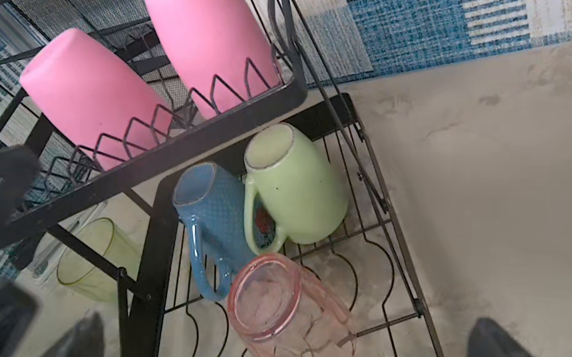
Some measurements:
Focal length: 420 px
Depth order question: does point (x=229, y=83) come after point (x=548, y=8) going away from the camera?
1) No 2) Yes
1
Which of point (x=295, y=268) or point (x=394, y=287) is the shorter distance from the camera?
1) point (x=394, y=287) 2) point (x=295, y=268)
2
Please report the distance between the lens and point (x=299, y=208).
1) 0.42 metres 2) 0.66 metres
1
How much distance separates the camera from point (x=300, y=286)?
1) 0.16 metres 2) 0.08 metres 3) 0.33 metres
3
